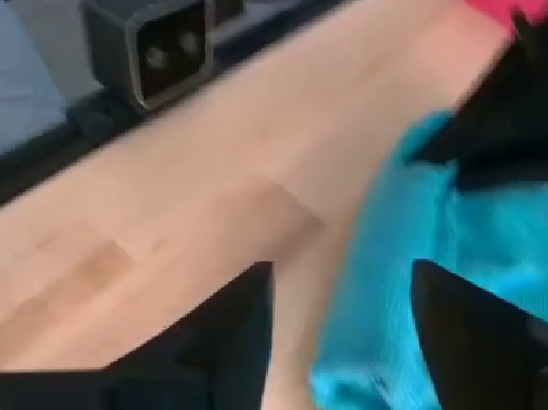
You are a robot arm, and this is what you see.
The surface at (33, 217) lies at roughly seventeen centimetres from the camera.
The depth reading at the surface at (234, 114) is twenty-two centimetres.
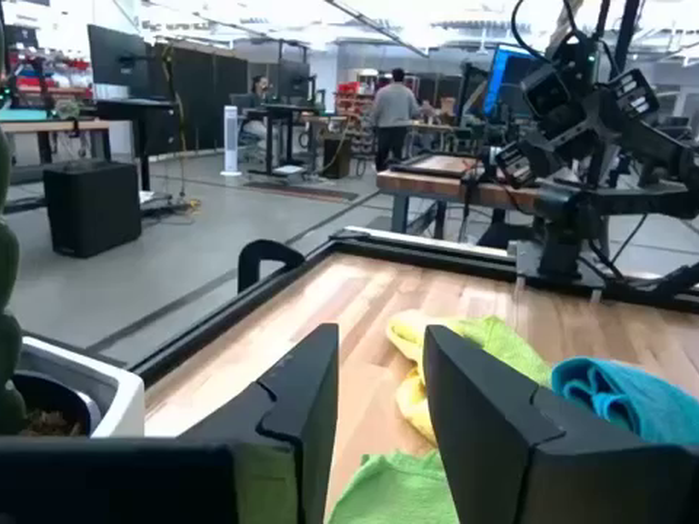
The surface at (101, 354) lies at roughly two hundred centimetres from the camera.
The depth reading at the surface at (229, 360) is forty-six centimetres.
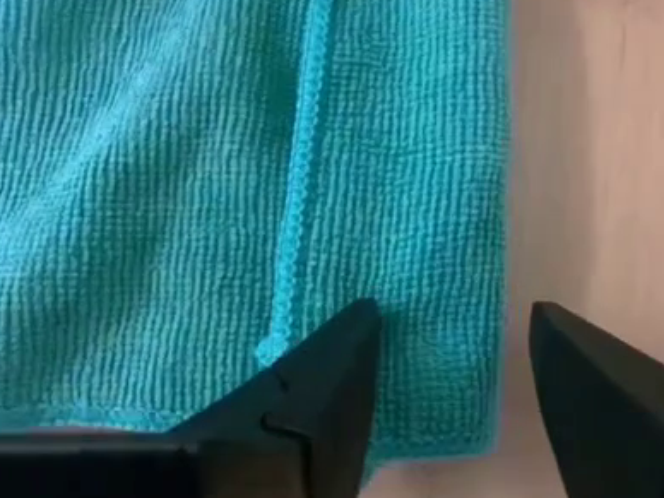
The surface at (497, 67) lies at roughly eleven centimetres from the camera.
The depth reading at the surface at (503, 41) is eleven centimetres.
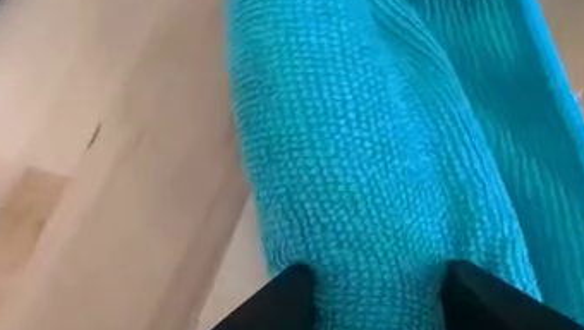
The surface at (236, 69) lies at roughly twelve centimetres from the camera.
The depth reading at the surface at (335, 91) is twelve centimetres.
